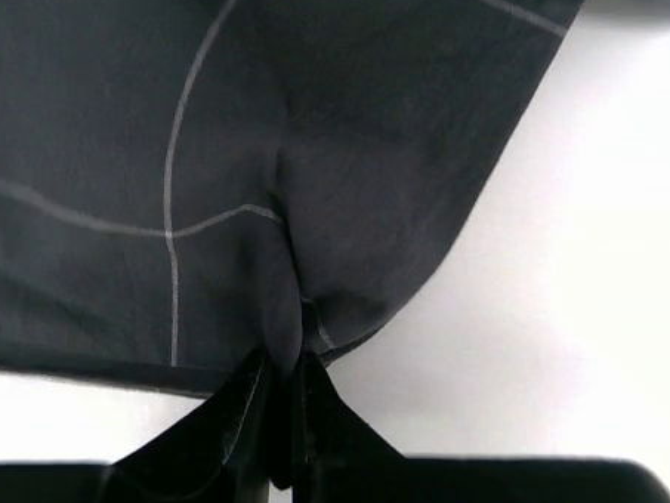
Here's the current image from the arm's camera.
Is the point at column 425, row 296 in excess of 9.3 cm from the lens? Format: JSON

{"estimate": true}

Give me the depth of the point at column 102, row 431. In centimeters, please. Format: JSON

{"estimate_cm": 15.4}

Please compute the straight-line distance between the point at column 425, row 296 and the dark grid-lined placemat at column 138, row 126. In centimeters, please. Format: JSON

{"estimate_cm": 8.3}

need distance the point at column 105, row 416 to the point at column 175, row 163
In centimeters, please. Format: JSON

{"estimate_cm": 7.2}

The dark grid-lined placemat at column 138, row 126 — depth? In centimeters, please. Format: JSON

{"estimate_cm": 13.7}

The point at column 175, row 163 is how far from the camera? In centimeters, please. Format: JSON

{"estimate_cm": 13.8}

